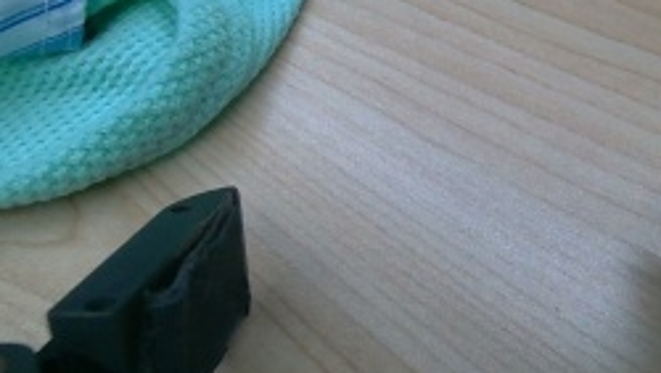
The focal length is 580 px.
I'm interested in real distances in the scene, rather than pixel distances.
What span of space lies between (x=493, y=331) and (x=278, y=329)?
0.123 ft

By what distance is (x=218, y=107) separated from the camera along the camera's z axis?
0.123 metres

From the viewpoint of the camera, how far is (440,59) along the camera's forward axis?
127 mm

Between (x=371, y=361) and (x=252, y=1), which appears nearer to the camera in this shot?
(x=371, y=361)

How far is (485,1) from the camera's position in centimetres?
13.3

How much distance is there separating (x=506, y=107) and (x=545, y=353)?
0.169 ft

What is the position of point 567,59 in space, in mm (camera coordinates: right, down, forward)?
(53, -29, 122)

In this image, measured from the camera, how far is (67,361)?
6.6 cm

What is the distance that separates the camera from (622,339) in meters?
0.093

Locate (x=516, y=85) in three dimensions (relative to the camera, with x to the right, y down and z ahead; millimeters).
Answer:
(41, -22, 121)

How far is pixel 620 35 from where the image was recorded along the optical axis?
0.405 feet

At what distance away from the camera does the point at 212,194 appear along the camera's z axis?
91 mm

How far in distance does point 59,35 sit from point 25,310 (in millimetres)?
56

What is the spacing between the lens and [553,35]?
12.6cm

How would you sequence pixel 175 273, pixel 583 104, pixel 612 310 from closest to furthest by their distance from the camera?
pixel 175 273 → pixel 612 310 → pixel 583 104

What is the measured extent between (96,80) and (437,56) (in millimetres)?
73

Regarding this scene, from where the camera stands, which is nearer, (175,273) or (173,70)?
(175,273)

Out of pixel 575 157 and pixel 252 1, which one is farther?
pixel 252 1

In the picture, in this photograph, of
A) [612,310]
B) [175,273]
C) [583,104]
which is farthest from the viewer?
[583,104]

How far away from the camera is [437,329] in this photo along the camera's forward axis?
99 mm

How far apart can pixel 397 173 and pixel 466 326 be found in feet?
0.109

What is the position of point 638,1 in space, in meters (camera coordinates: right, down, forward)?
(0.074, -0.045, 0.128)

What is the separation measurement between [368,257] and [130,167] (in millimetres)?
51
